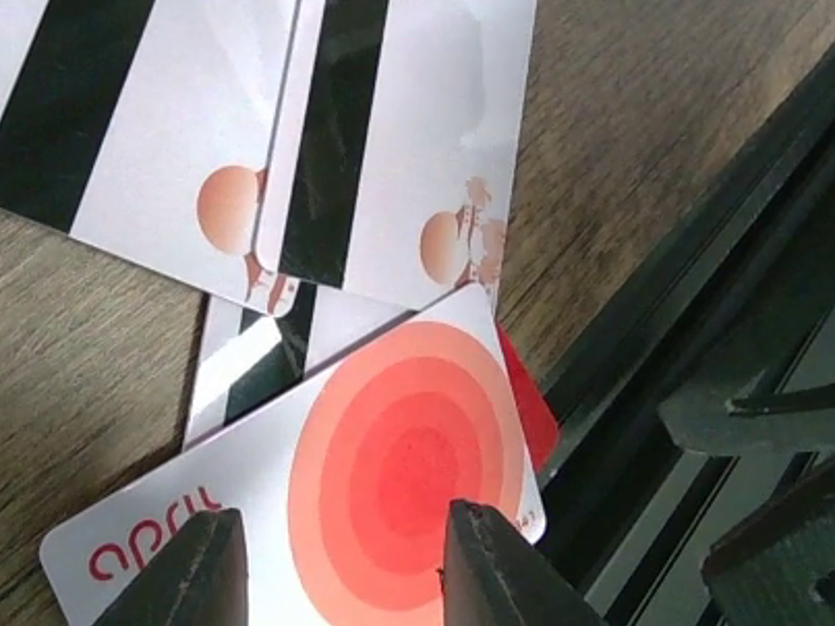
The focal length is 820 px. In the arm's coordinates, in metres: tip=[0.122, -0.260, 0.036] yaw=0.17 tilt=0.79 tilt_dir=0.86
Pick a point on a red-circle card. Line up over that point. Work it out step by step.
Red-circle card: at (344, 471)
Going straight down, the gripper lands at: (231, 507)
Gap right in the picture ≈ 0.021 m
Gap up in the picture ≈ 0.003 m
Picture right, in the arm's axes = (cos(yaw), sin(yaw)) = (cos(0.17), sin(0.17)) = (0.986, 0.169)
Picture up, in the arm's axes = (-sin(yaw), cos(yaw)) = (-0.169, 0.986)
Move = gap right × picture right + gap up × picture up = 0.021 × (0.986, 0.169) + 0.003 × (-0.169, 0.986) = (0.020, 0.007) m
New position = tip + move = (0.122, -0.260) + (0.020, 0.007) = (0.142, -0.253) m
Length of the move = √(0.020² + 0.007²) = 0.021 m
Lined up already (within 0.02 m)? 0.021 ≥ 0.02, so no
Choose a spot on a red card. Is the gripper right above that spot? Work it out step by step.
Red card: at (537, 419)
Going straight down, the gripper lands at: (231, 507)
Gap right in the picture ≈ 0.069 m
Gap up in the picture ≈ 0.005 m
Picture right, in the arm's axes = (cos(yaw), sin(yaw)) = (cos(0.17), sin(0.17)) = (0.986, 0.169)
Picture up, in the arm's axes = (-sin(yaw), cos(yaw)) = (-0.169, 0.986)
Move = gap right × picture right + gap up × picture up = 0.069 × (0.986, 0.169) + 0.005 × (-0.169, 0.986) = (0.067, 0.017) m
New position = tip + move = (0.122, -0.260) + (0.067, 0.017) = (0.189, -0.243) m
Length of the move = √(0.067² + 0.017²) = 0.069 m
Lined up (within 0.02 m)? 0.069 ≥ 0.02, so no
